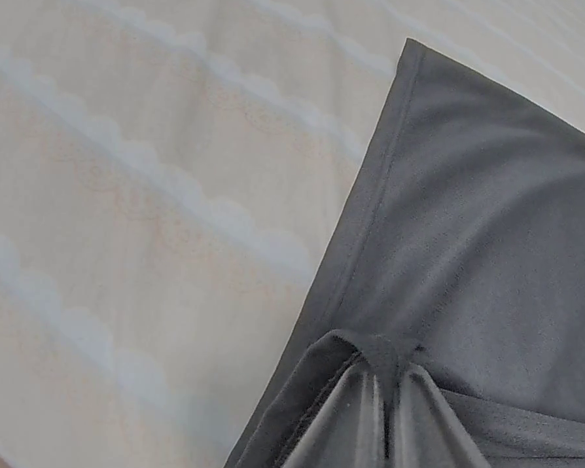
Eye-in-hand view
Prompt: How far is the spot at (429, 82) from the spot at (145, 60)?
1: 18.8 centimeters
2: 11.0 centimeters
Response: 1

Prompt: Quick one: depth of the spot at (541, 440)?
1: 13.0 centimeters
2: 26.5 centimeters
Response: 1

Prompt: How far into the scene is the spot at (513, 381), counting from the camera?
1: 25.6 centimeters
2: 48.4 centimeters
3: 13.5 centimeters
4: 7.2 centimeters
Response: 3

Prompt: Estimate how far from the lens the spot at (145, 60) is.
1: 11.6 centimeters
2: 19.3 centimeters
Response: 2

Prompt: Estimate the camera's range to the spot at (496, 160).
1: 9.7 centimeters
2: 19.0 centimeters
Response: 2

